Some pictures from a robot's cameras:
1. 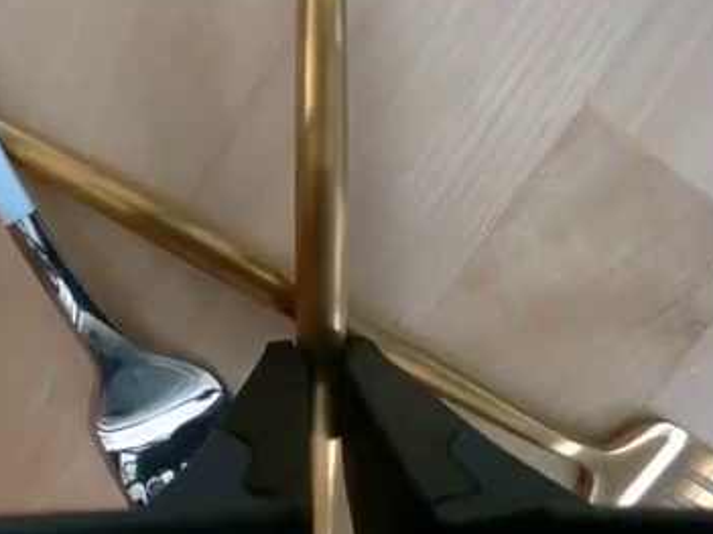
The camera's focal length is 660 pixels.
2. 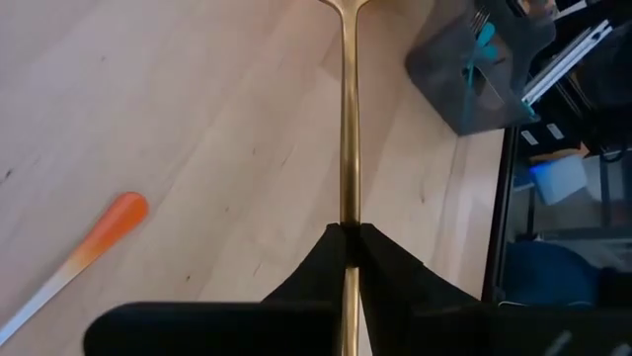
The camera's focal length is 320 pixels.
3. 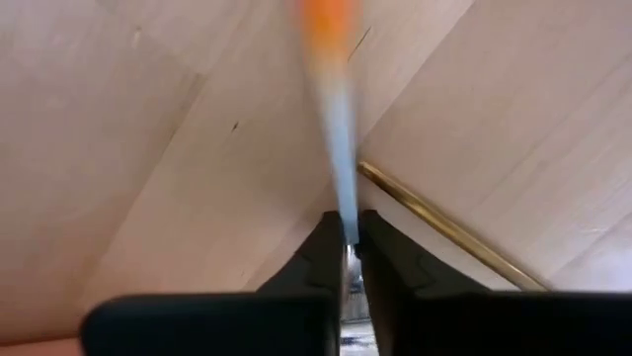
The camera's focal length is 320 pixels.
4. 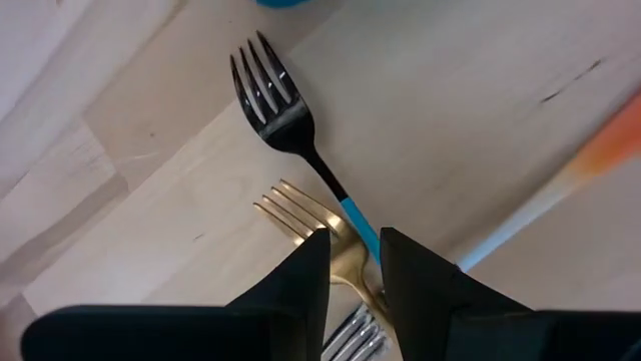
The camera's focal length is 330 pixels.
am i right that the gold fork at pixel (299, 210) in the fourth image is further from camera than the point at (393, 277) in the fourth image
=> yes
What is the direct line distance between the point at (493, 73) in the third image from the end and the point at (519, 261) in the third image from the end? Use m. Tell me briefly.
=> It comes to 0.488 meters.
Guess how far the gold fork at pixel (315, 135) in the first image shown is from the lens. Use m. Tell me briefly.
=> 0.106 meters from the camera.
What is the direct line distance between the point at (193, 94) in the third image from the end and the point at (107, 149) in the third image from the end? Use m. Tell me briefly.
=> About 0.064 meters.
